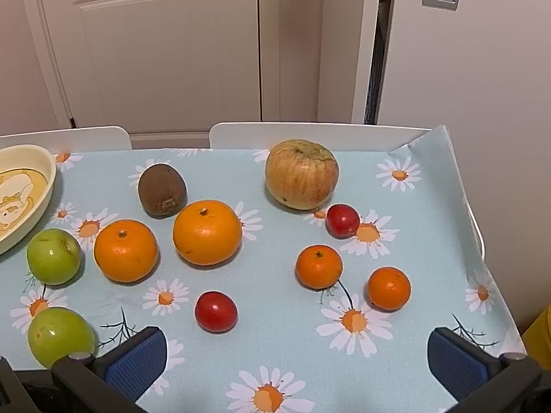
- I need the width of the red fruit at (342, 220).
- around 3.2 centimeters
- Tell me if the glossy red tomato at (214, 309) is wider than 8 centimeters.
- no
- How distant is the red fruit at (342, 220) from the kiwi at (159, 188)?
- around 18.2 centimeters
